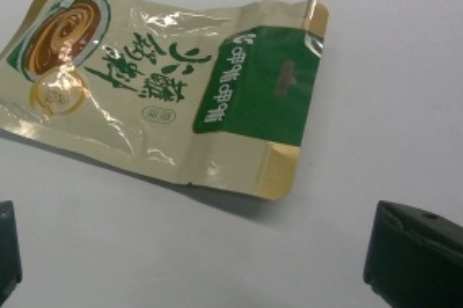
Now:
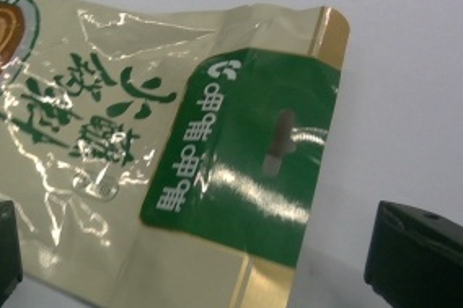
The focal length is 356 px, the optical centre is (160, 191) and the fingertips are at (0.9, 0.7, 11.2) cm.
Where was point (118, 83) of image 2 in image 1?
[167, 53]
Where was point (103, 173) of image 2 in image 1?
[163, 107]
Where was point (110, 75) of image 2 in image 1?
[161, 48]
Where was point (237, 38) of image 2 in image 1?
[251, 21]
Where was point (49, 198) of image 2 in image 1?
[127, 122]
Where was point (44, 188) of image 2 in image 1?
[123, 116]
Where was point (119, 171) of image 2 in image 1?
[175, 105]
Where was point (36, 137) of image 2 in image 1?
[115, 84]
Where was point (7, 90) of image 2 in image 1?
[92, 54]
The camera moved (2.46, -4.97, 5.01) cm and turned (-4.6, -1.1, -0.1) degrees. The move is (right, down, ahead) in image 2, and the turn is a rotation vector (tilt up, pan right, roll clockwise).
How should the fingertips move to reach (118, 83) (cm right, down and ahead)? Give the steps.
Match in image 1: (167, 53)
Lens distortion: small
Corrected for the turn = (167, 53) rotated by (4.6, 1.1, 0.1) degrees = (174, 19)
Parallax in y = 19 - 83 = -64 px
Pixels from centre = 19 - 191 = -172 px
Depth = (focal length * move down - pixels from centre * move ahead) / parallax = (356 * (-4.97) - (-172) * 5.01) / (-64) = (-1769.32 - (-861.72)) / (-64) = -907.6 / (-64) = 14.2 cm
Right of the camera = (x - centre x) * depth / focal length = (118 - 160) * 14.2 / 356 = -1.7 cm
Down from the camera = (y - centre y) * depth / focal length = (83 - 191) * 14.2 / 356 = -4.3 cm
From the fingertips = (right, down, depth) - fingertips = (-1.7, -4.3, 14.2) - (0.9, 0.7, 11.2) = (-2.6, -5.0, 3.0) cm
Between the fingers? no
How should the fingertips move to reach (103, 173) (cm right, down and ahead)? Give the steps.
Match in image 1: (163, 107)
Lens distortion: small
Corrected for the turn = (163, 107) rotated by (4.6, 1.1, 0.1) degrees = (170, 76)
Parallax in y = 76 - 173 = -97 px
Pixels from centre = 76 - 191 = -115 px
Depth = (focal length * move down - pixels from centre * move ahead) / parallax = (356 * (-4.97) - (-115) * 5.01) / (-97) = (-1769.32 - (-576.15)) / (-97) = -1193.17 / (-97) = 12.3 cm
Right of the camera = (x - centre x) * depth / focal length = (103 - 160) * 12.3 / 356 = -2.0 cm
Down from the camera = (y - centre y) * depth / focal length = (173 - 191) * 12.3 / 356 = -0.6 cm
From the fingertips = (right, down, depth) - fingertips = (-2.0, -0.6, 12.3) - (0.9, 0.7, 11.2) = (-2.9, -1.3, 1.1) cm
Between the fingers? maybe
